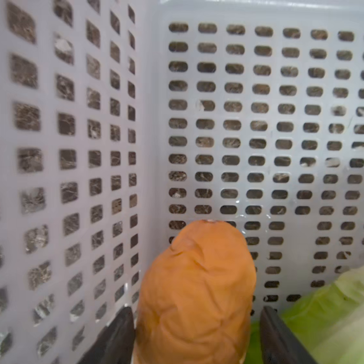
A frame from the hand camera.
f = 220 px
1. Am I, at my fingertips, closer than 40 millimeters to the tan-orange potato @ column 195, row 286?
yes
